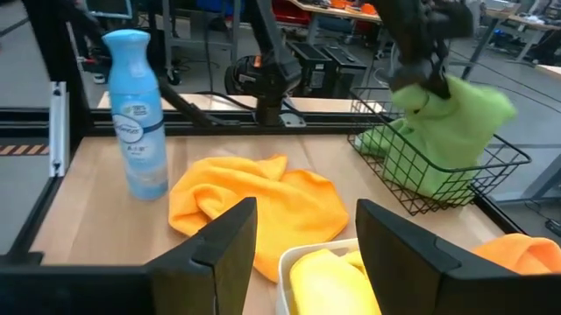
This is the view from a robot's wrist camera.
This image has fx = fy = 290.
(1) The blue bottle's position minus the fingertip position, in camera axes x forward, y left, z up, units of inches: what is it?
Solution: (9.0, 7.2, 2.9)
